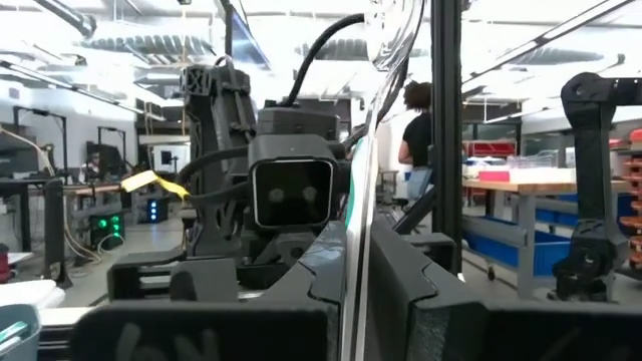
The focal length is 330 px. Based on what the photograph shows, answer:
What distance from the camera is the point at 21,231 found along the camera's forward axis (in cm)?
320.7

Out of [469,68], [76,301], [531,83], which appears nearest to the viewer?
[76,301]

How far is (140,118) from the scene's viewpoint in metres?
4.79

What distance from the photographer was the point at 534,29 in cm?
380.0

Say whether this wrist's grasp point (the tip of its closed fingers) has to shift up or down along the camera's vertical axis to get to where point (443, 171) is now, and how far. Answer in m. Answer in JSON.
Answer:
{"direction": "up", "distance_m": 0.036}

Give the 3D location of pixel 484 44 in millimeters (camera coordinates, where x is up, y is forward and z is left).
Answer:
(1694, 3938, -1956)

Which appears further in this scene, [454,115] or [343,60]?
[343,60]

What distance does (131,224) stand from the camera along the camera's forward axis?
471.1 cm

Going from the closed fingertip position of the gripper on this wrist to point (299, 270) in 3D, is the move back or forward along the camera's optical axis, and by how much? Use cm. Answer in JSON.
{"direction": "back", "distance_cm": 3.8}

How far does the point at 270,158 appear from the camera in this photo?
17.8cm

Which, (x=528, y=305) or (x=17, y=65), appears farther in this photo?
(x=17, y=65)

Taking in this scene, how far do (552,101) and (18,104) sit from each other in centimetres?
682.0

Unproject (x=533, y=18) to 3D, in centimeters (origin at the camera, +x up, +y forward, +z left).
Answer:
(187.3, 365.4, -237.9)

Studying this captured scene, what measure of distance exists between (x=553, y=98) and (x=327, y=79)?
3.22 metres

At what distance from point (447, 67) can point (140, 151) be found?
517.9 centimetres

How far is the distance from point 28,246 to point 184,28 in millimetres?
2775

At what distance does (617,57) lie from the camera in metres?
4.00

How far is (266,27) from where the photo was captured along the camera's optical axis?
383.2 cm

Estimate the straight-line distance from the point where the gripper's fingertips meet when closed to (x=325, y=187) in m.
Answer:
0.08

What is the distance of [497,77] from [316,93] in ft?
8.51

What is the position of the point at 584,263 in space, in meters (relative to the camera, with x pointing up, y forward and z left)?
(-0.129, 0.518, -0.419)

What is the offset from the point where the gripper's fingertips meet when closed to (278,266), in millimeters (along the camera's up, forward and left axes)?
(-28, 77, 36)

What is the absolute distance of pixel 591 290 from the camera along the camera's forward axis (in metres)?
0.51

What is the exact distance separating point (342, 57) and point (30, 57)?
12.660ft

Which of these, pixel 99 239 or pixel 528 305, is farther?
pixel 99 239

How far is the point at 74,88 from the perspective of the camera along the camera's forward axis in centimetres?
415.5

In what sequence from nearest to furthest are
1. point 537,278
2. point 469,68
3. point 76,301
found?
1. point 537,278
2. point 76,301
3. point 469,68
